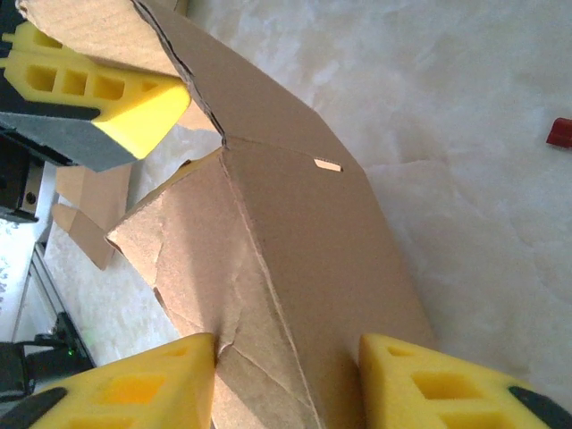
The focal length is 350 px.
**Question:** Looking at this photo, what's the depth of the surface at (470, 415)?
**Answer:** About 5.8 centimetres from the camera.

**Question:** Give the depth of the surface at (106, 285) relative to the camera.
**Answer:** The depth is 51.9 centimetres.

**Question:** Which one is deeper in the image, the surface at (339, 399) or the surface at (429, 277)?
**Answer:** The more distant is the surface at (429, 277).

